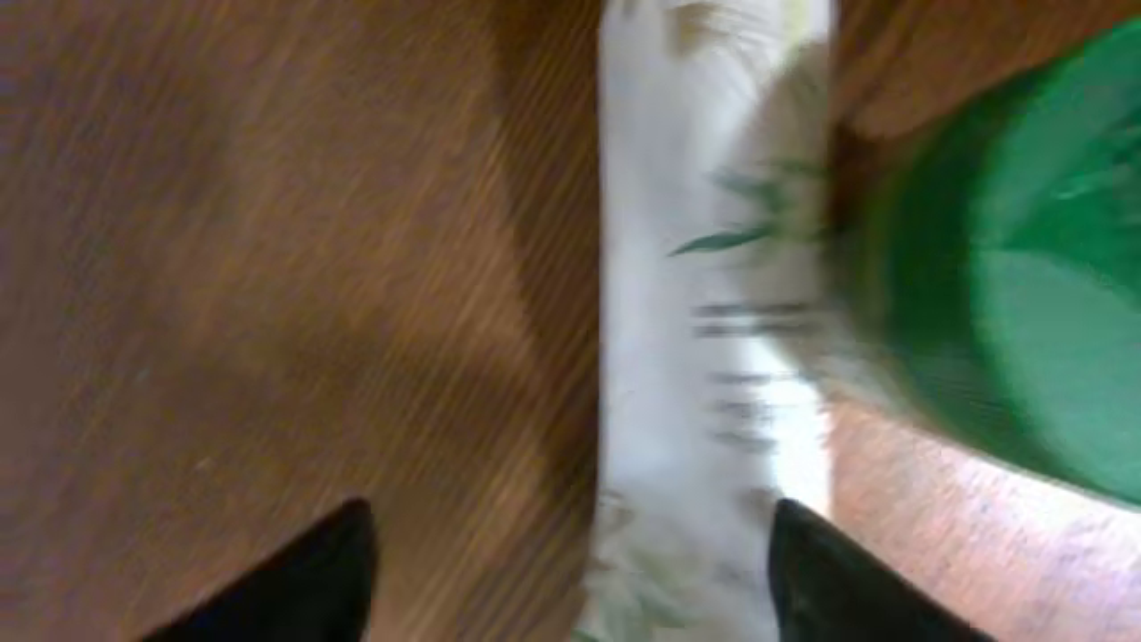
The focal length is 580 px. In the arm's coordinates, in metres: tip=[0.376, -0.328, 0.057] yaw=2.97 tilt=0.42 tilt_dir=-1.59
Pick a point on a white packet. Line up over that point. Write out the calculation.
White packet: at (715, 357)
Going straight down, the gripper lands at: (581, 445)
Error right in the image ≈ 0.029 m
Error up in the image ≈ 0.027 m
Image right, in the arm's axes = (cos(yaw), sin(yaw)) = (cos(2.97), sin(2.97)) = (-0.985, 0.171)
Image up, in the arm's axes = (-sin(yaw), cos(yaw)) = (-0.171, -0.985)
Move = error right × image right + error up × image up = 0.029 × (-0.985, 0.171) + 0.027 × (-0.171, -0.985) = (-0.033, -0.022) m
Goal = tip + move = (0.376, -0.328) + (-0.033, -0.022) = (0.343, -0.350) m
Length of the move = √((-0.033)² + (-0.022)²) = 0.040 m
Lined up to begin with (within 0.02 m)? 0.040 ≥ 0.02, so no
